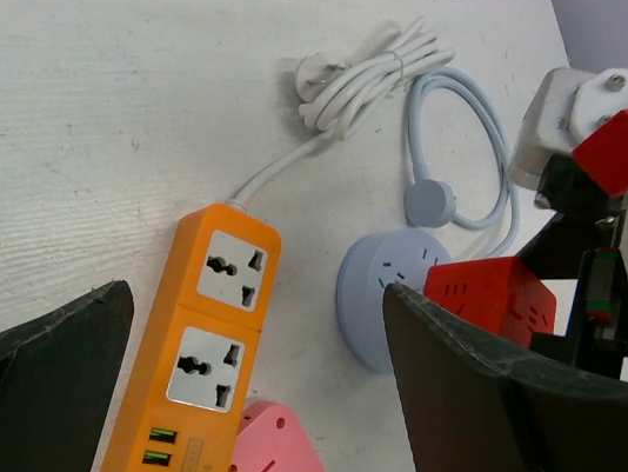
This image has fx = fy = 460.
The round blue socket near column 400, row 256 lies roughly 18.3 cm from the fingertips.
